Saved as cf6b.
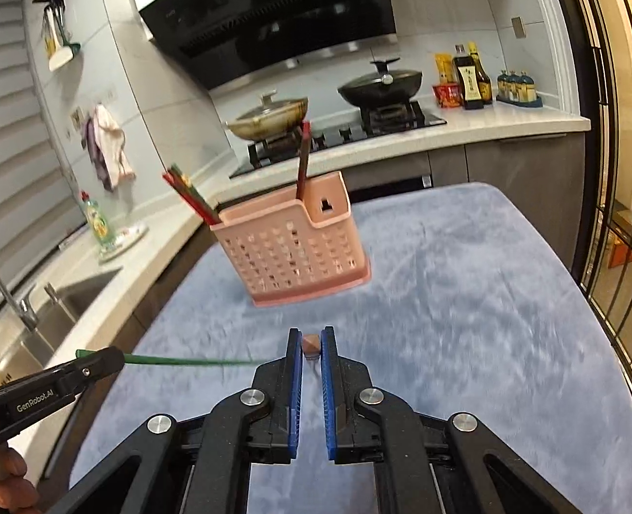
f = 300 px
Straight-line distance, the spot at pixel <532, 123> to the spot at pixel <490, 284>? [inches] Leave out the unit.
28

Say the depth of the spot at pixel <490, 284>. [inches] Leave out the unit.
13

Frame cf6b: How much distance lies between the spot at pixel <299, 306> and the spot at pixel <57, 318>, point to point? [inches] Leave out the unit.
32

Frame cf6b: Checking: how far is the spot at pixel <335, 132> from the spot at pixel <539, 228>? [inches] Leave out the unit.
34

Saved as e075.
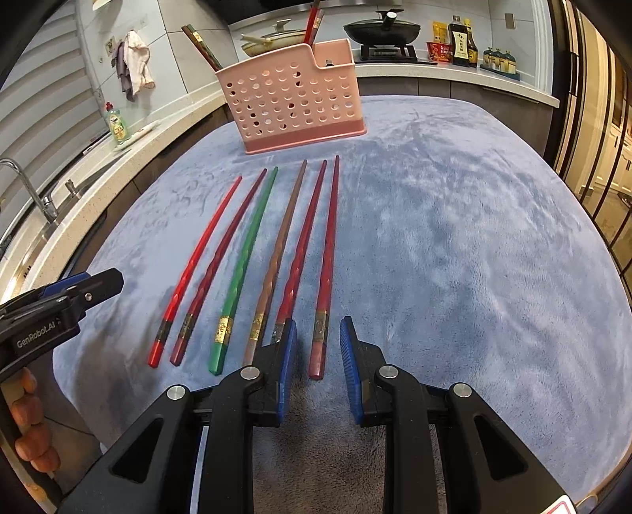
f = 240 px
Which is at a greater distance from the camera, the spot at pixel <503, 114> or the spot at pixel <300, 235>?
spot at pixel <503, 114>

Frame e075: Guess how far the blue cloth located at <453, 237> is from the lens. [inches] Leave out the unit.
6

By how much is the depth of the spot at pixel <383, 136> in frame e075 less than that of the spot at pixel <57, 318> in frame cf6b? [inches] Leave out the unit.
14

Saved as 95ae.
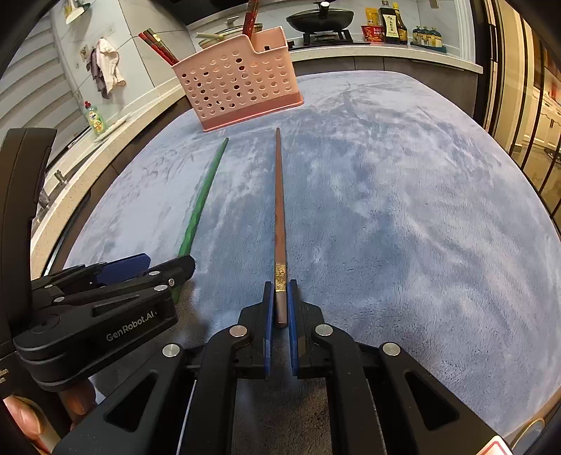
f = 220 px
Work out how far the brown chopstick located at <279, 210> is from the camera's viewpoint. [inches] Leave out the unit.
6

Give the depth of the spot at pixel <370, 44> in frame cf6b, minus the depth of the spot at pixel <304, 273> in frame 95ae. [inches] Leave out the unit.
36

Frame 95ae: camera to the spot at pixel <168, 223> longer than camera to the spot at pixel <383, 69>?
no

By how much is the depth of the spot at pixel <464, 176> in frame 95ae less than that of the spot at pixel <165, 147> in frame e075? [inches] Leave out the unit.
13

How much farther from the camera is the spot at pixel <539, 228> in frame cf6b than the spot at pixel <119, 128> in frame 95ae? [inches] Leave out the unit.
14

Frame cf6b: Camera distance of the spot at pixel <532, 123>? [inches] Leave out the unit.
27

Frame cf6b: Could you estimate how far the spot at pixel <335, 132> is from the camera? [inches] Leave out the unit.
43

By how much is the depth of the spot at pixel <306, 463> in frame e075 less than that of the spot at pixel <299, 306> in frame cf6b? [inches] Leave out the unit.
13

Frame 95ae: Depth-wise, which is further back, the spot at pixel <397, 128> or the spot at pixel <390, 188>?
spot at pixel <397, 128>

